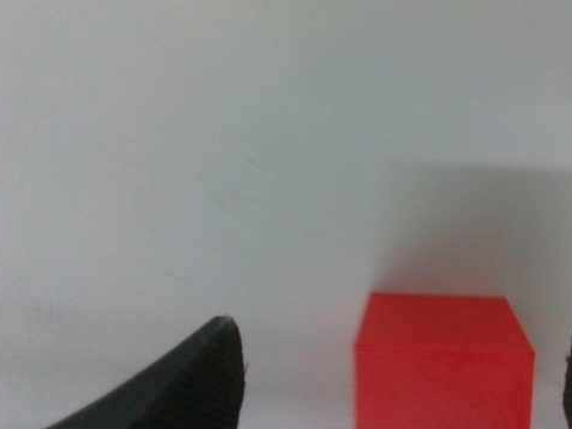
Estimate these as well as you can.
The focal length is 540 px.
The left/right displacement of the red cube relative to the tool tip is 1.3 centimetres right.
